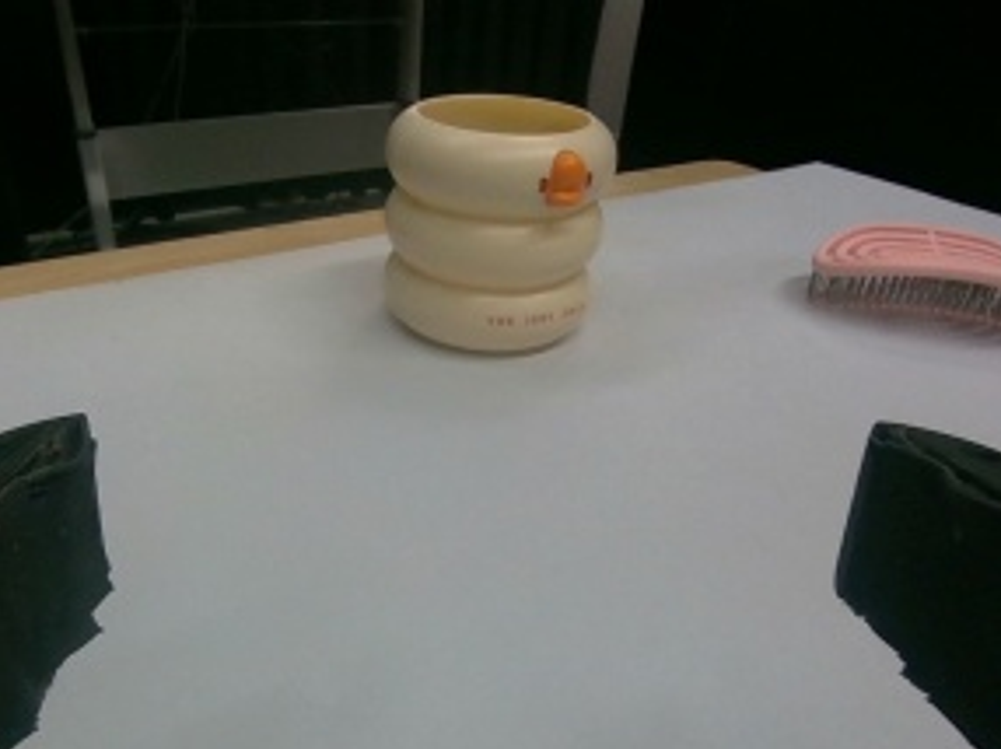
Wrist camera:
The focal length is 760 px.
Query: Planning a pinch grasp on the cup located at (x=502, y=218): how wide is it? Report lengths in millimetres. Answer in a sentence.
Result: The cup located at (x=502, y=218) is approximately 96 millimetres in width.
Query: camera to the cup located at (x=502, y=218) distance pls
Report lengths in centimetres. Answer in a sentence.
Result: The cup located at (x=502, y=218) is at a depth of 32.0 centimetres.
